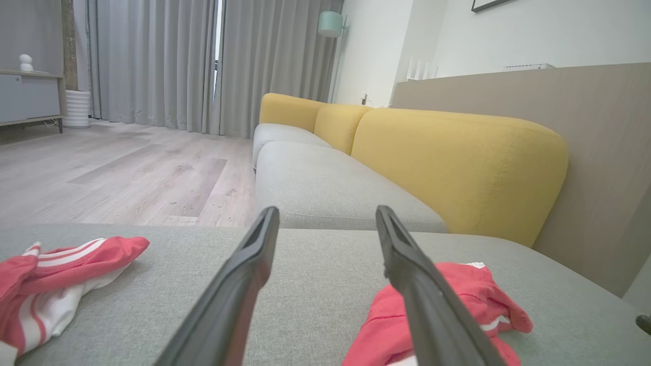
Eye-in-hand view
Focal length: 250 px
Question: Which one is closer to the lens, the point at <575, 283> or the point at <134, 214>, in this image? Format: JSON
Answer: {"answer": "point at <575, 283>"}

Question: In the actual world, the garment at <473, 290> is how far from the point at <327, 302>? I need it in cm. Format: JSON
Answer: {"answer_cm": 14.9}

Question: distance from camera to the garment at <473, 290>? I need it in cm. Format: JSON
Answer: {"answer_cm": 23.3}

Question: Let me know whether the point at <327, 302> is farther from the camera than 60 centimetres. Format: JSON
Answer: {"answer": false}

